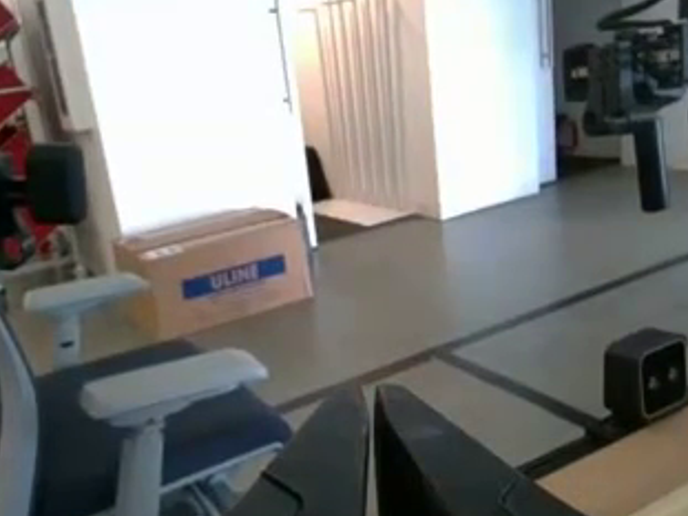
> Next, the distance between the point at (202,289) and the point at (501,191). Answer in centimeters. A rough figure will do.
217 cm
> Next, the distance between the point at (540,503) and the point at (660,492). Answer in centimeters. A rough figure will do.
37 cm
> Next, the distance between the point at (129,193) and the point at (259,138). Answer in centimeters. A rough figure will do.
78 cm
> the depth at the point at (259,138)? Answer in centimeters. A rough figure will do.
394 cm
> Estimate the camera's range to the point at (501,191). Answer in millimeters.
4661 mm
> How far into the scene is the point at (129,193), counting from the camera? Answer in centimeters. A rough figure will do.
358 cm
